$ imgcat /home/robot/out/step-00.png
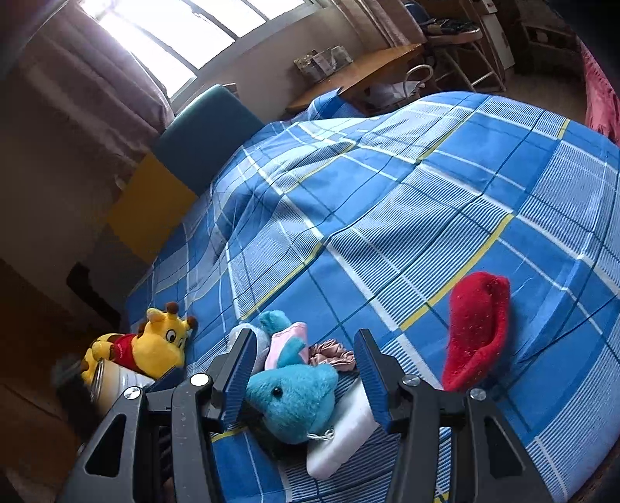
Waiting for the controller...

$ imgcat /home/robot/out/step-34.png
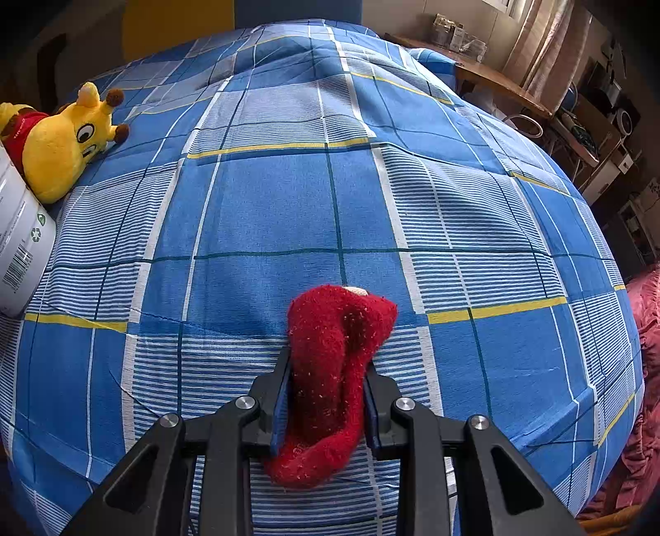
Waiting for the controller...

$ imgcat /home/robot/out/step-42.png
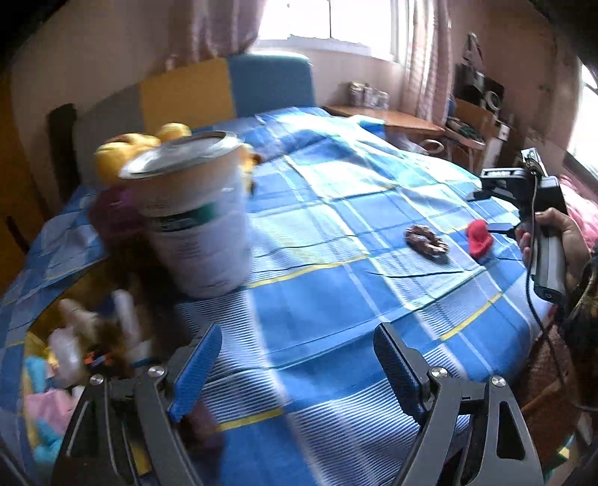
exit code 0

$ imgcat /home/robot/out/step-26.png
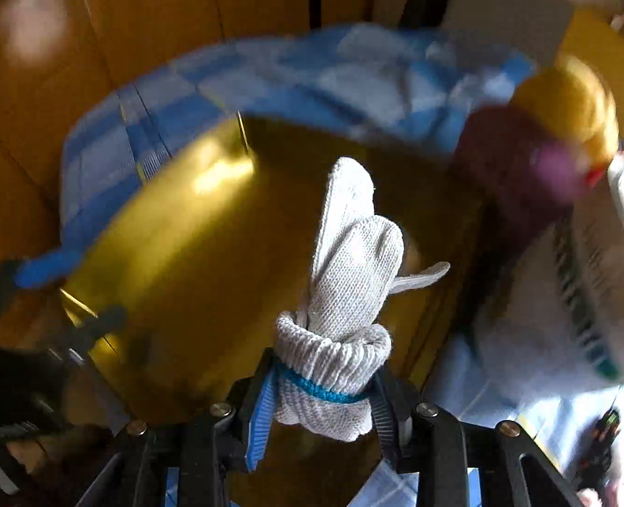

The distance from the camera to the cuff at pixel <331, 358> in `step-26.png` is 91 mm.
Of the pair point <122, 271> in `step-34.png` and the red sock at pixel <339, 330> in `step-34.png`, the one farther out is point <122, 271> in `step-34.png`.
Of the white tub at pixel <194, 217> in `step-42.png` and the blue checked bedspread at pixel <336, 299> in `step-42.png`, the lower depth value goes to the white tub.
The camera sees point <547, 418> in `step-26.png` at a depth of 156 mm.
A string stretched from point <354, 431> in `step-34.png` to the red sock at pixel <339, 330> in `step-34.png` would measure 40 mm.
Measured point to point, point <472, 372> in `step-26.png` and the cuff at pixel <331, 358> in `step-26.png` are 162 mm apart.
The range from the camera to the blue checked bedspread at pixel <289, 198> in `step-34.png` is 170 mm.
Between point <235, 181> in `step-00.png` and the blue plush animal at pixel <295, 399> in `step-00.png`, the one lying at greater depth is point <235, 181> in `step-00.png`.
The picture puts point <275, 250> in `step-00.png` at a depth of 384 mm.
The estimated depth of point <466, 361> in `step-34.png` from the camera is 129 mm.
